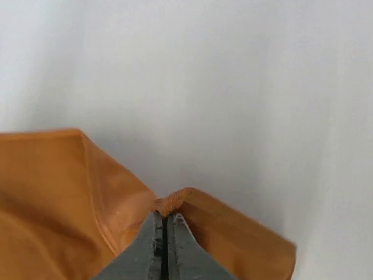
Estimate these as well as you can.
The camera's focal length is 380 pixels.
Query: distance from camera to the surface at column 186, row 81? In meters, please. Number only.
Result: 0.462
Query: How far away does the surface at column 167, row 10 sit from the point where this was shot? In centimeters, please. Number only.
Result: 50.2
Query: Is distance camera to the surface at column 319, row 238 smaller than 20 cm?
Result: No
